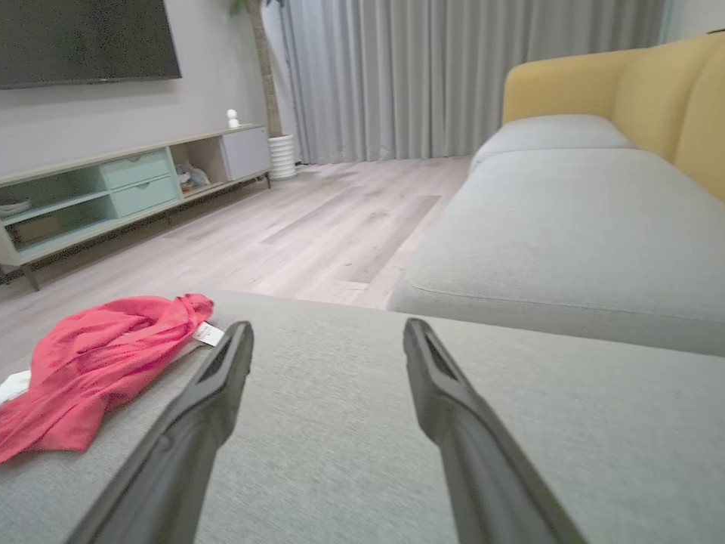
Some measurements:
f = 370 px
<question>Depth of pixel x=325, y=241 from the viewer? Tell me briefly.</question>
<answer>Pixel x=325, y=241 lies at roughly 1.83 m from the camera.</answer>
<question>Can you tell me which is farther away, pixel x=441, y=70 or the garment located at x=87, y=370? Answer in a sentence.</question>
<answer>Between pixel x=441, y=70 and the garment located at x=87, y=370, the greater distance from the camera belongs to pixel x=441, y=70.</answer>
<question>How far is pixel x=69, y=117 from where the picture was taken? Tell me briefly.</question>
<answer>The depth at pixel x=69, y=117 is 1.98 m.</answer>
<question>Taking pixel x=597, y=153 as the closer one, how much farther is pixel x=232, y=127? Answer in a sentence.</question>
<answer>The offset in depth of pixel x=232, y=127 relative to pixel x=597, y=153 is 1.51 m.</answer>
